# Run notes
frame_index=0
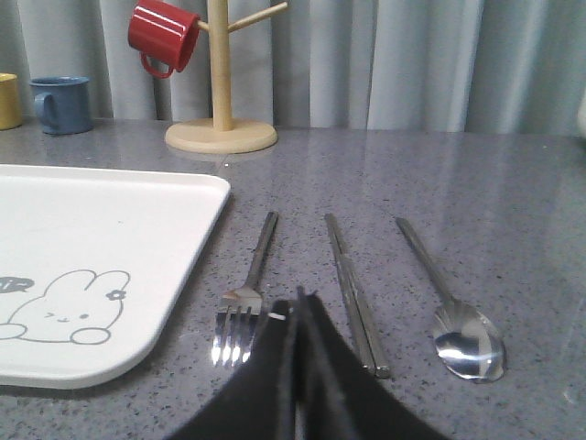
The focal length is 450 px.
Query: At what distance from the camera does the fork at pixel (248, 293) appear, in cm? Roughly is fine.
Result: Seen from the camera, the fork at pixel (248, 293) lies at a depth of 27 cm.
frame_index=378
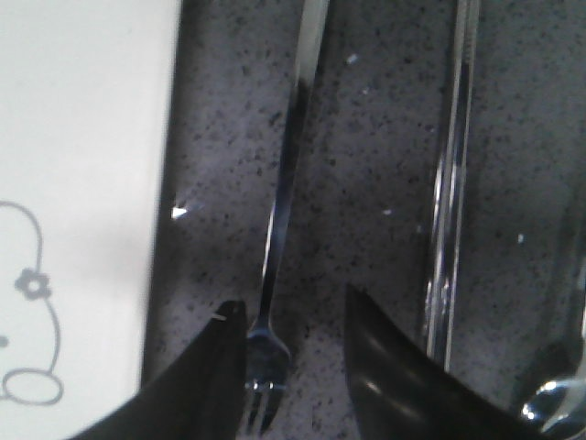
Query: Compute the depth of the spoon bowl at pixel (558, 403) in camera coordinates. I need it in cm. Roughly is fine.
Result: The spoon bowl at pixel (558, 403) appears at a camera distance of 18 cm.
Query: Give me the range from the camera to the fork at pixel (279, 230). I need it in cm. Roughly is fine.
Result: Along the camera's viewing axis, the fork at pixel (279, 230) is 16 cm out.
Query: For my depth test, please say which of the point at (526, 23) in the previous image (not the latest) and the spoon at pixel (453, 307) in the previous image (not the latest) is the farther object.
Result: Of the point at (526, 23) in the previous image (not the latest) and the spoon at pixel (453, 307) in the previous image (not the latest), the more remote from the camera is the point at (526, 23) in the previous image (not the latest).
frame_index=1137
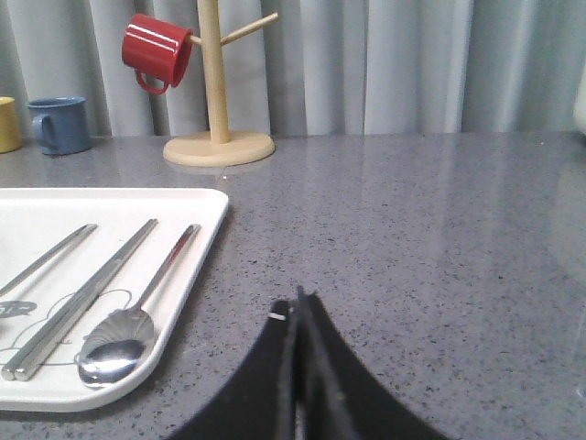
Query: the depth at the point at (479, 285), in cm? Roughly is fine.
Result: The depth at the point at (479, 285) is 30 cm.
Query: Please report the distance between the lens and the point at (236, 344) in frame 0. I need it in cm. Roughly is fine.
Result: The camera is separated from the point at (236, 344) in frame 0 by 24 cm.
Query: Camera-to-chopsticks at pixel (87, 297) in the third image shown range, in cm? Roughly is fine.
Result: The chopsticks at pixel (87, 297) in the third image shown lies at roughly 29 cm from the camera.
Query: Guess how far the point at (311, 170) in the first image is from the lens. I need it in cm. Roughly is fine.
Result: Along the camera's viewing axis, the point at (311, 170) in the first image is 51 cm out.
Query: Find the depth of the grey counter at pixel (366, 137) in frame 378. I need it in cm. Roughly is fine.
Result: The grey counter at pixel (366, 137) in frame 378 is at a depth of 16 cm.
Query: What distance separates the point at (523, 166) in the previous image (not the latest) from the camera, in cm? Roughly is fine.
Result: The camera sees the point at (523, 166) in the previous image (not the latest) at a depth of 17 cm.
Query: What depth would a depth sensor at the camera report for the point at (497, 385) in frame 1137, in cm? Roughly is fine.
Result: The point at (497, 385) in frame 1137 has a depth from the camera of 22 cm.
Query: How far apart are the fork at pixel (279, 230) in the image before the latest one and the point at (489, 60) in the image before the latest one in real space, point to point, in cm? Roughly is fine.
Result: A straight line from the fork at pixel (279, 230) in the image before the latest one to the point at (489, 60) in the image before the latest one would be 10 cm long.
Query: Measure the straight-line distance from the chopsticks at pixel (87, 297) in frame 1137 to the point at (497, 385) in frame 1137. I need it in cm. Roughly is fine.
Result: The actual distance between the chopsticks at pixel (87, 297) in frame 1137 and the point at (497, 385) in frame 1137 is close to 24 cm.
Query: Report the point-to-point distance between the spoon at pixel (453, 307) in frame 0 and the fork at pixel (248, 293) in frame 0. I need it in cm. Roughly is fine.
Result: Measured in 3D, the distance from the spoon at pixel (453, 307) in frame 0 to the fork at pixel (248, 293) in frame 0 is 12 cm.
